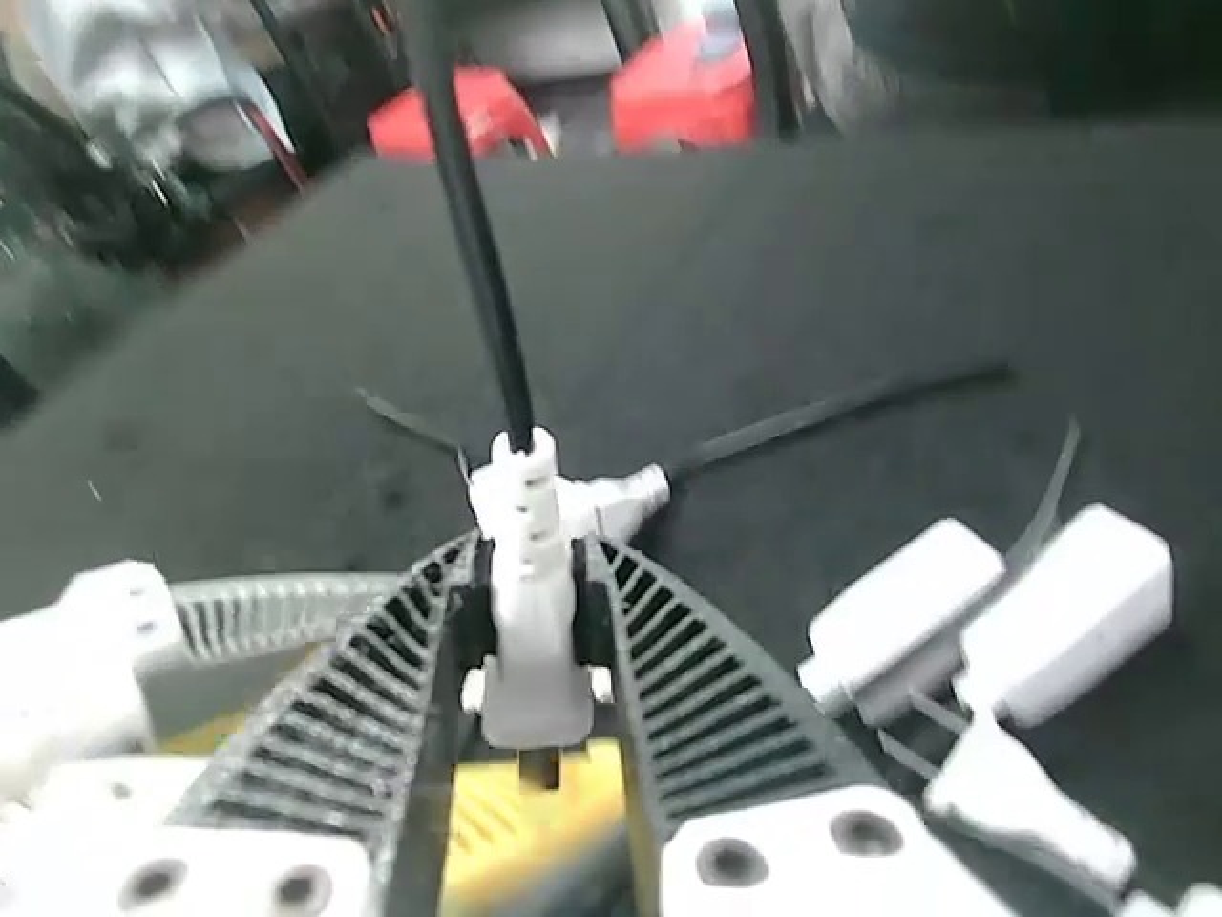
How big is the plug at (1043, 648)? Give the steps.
Physical size ≈ 5.9 cm
Edge pixels: (979, 713), (1156, 536)
Size in pixels = sqrt((1156 - 979)^2 + (713 - 536)^2) = 250 px
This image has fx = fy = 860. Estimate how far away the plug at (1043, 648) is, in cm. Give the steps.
Depth = focal length * physical size / size in pixels = 860 * 5.9 / 250 = 20.3 cm
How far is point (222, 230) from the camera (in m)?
2.071
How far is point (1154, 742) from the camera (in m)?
0.199
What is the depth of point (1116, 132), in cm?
36.8
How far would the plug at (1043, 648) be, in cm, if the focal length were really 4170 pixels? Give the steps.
Depth = focal length * physical size / size in pixels = 4170 * 5.9 / 250 = 98.4 cm
